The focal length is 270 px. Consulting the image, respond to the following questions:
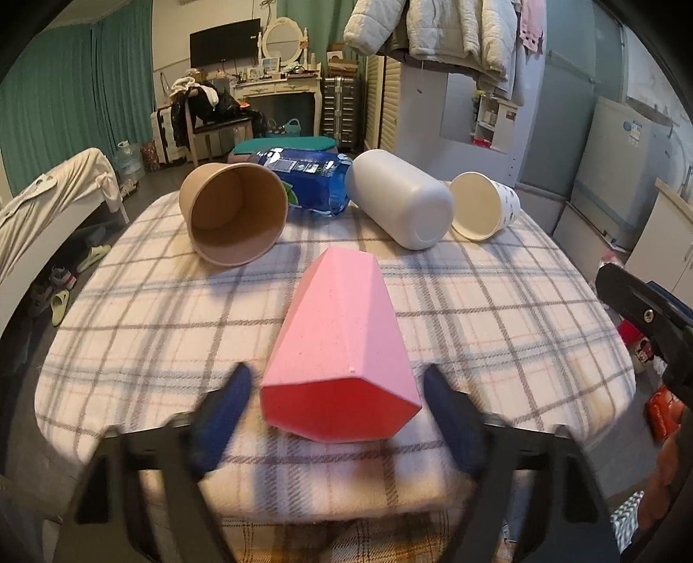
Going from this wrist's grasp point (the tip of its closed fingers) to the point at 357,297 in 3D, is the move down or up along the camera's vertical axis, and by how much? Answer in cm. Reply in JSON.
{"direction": "up", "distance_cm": 3.5}

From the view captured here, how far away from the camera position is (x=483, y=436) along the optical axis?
0.205 feet

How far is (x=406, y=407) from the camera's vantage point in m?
0.089

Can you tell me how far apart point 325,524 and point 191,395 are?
10.4 cm

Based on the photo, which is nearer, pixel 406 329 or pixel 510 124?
pixel 406 329

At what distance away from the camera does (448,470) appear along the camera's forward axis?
0.108 m

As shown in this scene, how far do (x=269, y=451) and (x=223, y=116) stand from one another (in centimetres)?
184.7

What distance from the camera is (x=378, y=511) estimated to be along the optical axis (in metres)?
0.097

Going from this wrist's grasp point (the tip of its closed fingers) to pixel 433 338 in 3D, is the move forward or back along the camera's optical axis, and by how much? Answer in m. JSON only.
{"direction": "forward", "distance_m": 0.039}

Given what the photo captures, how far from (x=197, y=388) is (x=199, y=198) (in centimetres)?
18.5

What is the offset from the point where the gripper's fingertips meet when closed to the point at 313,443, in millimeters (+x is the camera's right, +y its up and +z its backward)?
(-11, -40, 9)

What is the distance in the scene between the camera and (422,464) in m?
0.112

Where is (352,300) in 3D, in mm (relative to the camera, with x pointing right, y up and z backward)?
(7, -2, -113)

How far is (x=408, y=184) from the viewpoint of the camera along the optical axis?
0.200 m

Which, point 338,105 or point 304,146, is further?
point 338,105

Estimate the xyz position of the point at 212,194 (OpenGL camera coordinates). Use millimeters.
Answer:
(-126, 104, -236)

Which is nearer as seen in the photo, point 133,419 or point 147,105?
point 133,419

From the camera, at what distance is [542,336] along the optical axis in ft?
0.549

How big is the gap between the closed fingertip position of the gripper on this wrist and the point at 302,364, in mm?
45

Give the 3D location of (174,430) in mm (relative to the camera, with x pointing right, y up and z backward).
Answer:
(-48, -40, -61)

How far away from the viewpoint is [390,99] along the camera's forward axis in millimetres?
1313

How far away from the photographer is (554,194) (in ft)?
3.805

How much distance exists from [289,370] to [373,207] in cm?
18.7

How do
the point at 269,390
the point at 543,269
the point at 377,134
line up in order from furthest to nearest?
the point at 377,134 → the point at 543,269 → the point at 269,390

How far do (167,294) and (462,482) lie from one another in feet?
0.811

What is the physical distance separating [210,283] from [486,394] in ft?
0.720

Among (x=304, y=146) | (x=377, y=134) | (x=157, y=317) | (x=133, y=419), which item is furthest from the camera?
(x=377, y=134)
